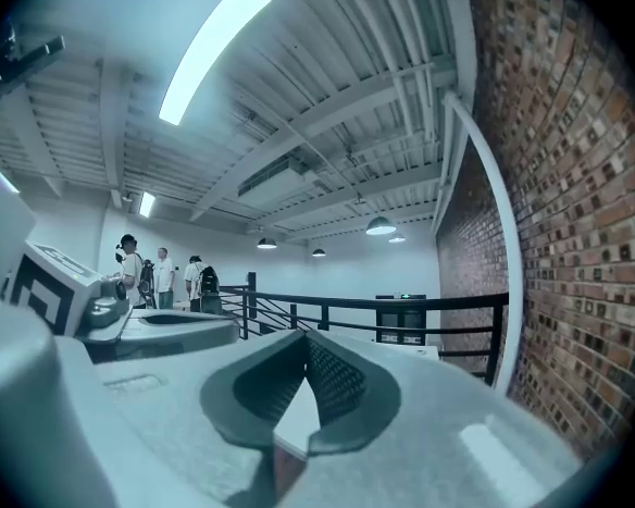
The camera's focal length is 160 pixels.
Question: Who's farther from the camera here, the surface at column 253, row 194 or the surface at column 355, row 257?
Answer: surface at column 355, row 257

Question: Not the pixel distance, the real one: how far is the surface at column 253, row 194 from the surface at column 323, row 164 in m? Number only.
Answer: 1.36

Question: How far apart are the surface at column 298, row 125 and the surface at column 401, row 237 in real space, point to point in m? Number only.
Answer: 4.35

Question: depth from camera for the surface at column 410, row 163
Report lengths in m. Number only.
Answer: 2.49

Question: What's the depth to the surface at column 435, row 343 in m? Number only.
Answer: 4.66

